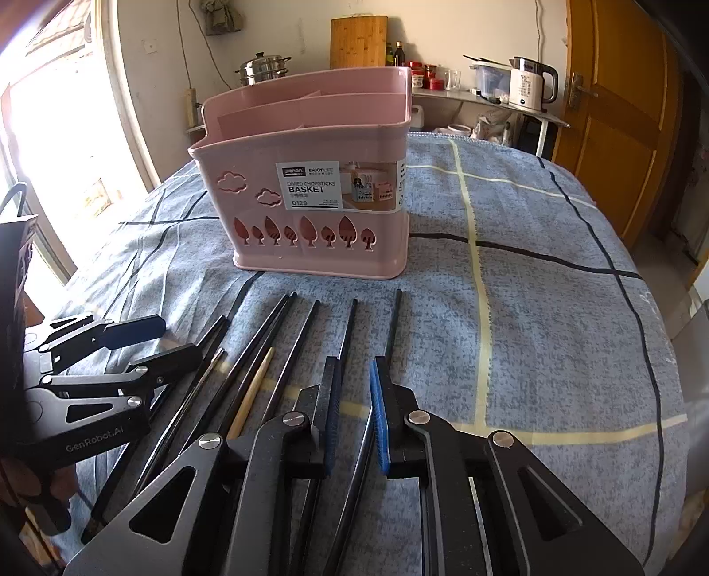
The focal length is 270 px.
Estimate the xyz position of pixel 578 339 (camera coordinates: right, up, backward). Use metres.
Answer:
(0.156, -0.029, -0.139)

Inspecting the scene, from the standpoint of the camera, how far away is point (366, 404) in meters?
0.136

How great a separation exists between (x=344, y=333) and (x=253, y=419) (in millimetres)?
74

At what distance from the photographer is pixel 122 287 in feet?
0.710

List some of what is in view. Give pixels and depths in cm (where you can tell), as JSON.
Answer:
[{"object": "cutting board", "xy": [359, 42]}, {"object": "wooden door", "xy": [621, 110]}, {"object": "table", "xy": [553, 310], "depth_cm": 15.8}, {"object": "pink divided chopstick basket", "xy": [309, 195], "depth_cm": 15.8}, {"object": "kettle", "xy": [529, 84]}, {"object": "black chopstick", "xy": [358, 476], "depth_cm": 11.0}]

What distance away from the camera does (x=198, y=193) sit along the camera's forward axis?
331 mm

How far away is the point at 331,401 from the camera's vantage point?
9.1 centimetres

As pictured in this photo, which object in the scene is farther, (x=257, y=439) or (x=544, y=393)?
(x=544, y=393)

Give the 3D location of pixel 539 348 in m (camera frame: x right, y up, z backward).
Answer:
(0.119, -0.032, -0.141)

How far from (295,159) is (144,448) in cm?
20.4

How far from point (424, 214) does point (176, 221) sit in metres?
0.297

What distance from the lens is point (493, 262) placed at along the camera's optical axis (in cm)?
19.6

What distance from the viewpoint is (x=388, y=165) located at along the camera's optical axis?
13.5 centimetres

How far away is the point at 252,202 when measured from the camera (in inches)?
6.70

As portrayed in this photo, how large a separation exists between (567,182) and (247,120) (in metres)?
0.445

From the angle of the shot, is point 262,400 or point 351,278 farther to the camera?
point 351,278

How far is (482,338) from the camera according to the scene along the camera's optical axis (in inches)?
5.99

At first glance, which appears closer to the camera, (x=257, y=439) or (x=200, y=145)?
(x=257, y=439)
